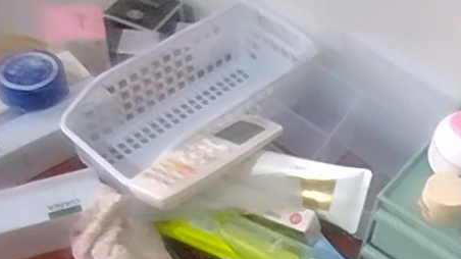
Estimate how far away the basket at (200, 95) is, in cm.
66.5
